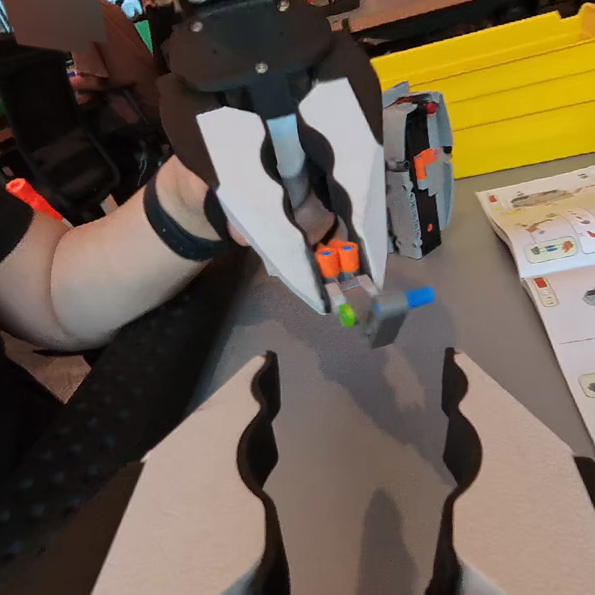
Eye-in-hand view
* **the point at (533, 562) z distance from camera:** 6.0 centimetres
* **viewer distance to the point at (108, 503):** 8.2 centimetres
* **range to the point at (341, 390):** 29.6 centimetres
